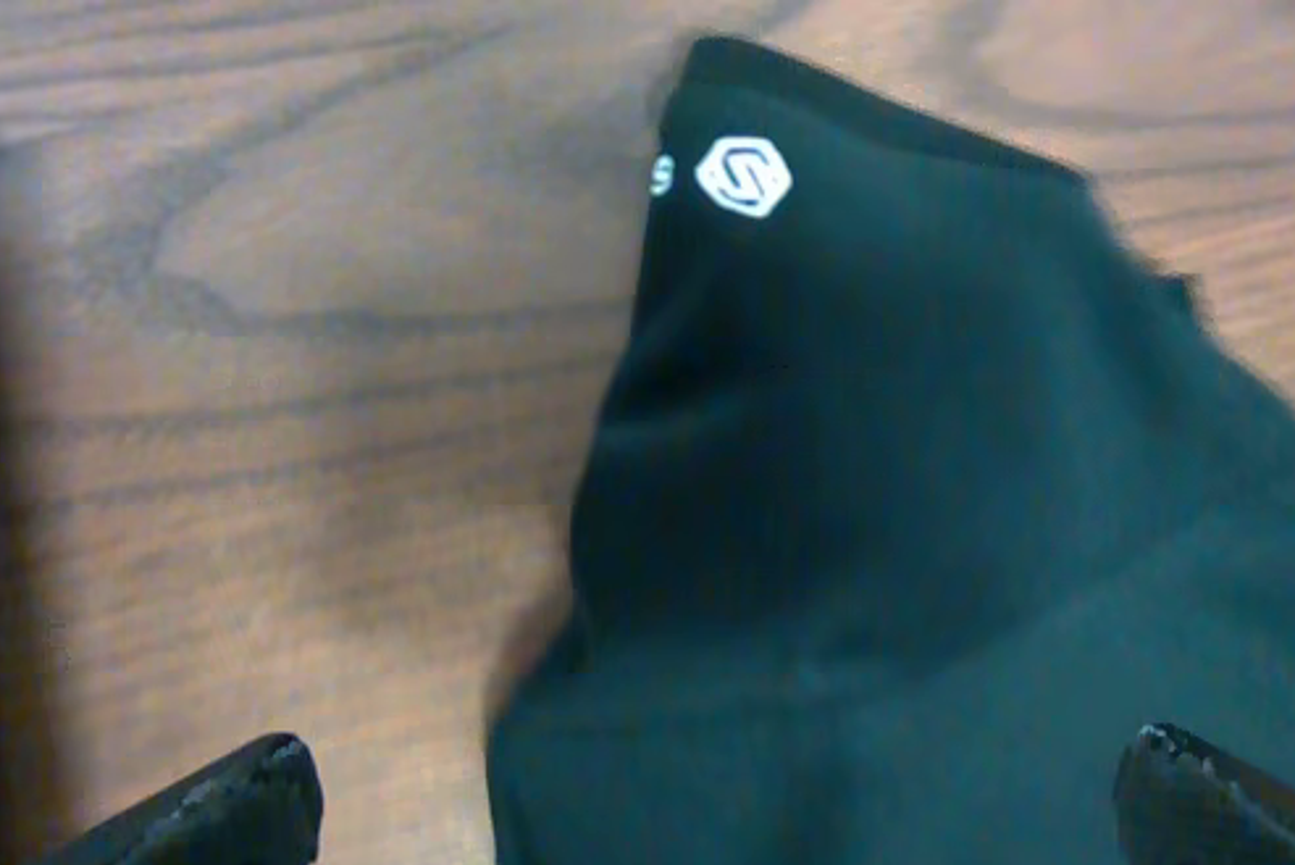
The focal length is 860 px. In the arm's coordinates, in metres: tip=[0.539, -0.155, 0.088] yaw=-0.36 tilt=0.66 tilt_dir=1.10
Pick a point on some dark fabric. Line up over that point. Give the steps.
Dark fabric: pixel (973, 537)
Where the gripper would land: (678, 717)
Error right in the picture ≈ 0.065 m
Error up in the picture ≈ 0.040 m
Picture right, in the arm's axes = (cos(yaw), sin(yaw)) = (cos(-0.36), sin(-0.36)) = (0.936, -0.352)
Picture up, in the arm's axes = (-sin(yaw), cos(yaw)) = (0.352, 0.936)
Move = error right · picture right + error up · picture up = 0.065 · (0.936, -0.352) + 0.040 · (0.352, 0.936) = (0.075, 0.015) m
Goal = tip + move = (0.539, -0.155) + (0.075, 0.015) = (0.614, -0.140) m
Length of the move = √(0.075² + 0.015²) = 0.076 m
Already lined up (within 0.02 m)? 0.076 ≥ 0.02, so no
